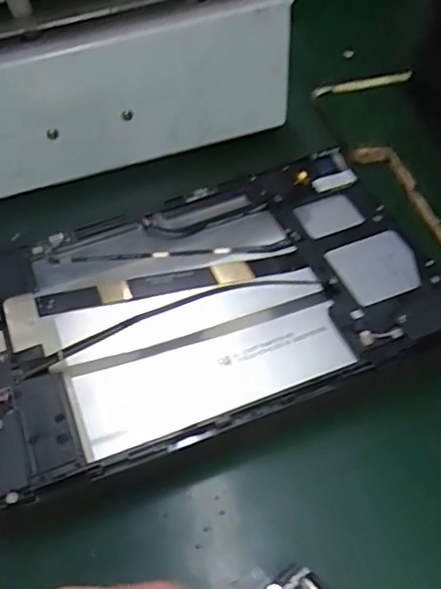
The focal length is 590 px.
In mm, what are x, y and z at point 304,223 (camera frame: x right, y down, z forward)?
(47, -39, 338)

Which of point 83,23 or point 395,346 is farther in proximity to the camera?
point 83,23

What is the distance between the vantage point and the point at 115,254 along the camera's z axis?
1.082 ft

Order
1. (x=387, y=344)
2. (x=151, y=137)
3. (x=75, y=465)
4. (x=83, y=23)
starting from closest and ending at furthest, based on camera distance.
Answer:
(x=75, y=465), (x=387, y=344), (x=83, y=23), (x=151, y=137)

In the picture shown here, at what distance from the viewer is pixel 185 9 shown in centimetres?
34.1

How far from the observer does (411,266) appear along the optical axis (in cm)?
31.4

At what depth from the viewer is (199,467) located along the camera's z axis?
260 millimetres

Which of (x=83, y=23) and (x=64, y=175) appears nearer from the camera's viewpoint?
(x=83, y=23)

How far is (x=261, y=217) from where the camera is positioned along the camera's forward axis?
341mm

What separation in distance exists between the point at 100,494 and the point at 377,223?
8.05 inches

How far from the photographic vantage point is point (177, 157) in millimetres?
407

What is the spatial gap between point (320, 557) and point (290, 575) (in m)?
0.041

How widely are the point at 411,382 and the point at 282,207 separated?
0.415ft

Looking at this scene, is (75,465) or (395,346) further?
(395,346)

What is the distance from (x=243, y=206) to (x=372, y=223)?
0.073m

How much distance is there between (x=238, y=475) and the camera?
262 millimetres

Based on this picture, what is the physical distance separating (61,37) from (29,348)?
173 millimetres

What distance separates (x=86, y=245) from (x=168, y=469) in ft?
0.469

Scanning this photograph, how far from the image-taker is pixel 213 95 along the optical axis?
37.9 centimetres

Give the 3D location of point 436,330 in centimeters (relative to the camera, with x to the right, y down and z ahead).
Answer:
(10.2, 1.7, 28.4)

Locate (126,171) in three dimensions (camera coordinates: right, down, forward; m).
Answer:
(-0.064, -0.083, 0.403)

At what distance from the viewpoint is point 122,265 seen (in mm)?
323

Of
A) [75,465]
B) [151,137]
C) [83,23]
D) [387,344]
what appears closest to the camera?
[75,465]
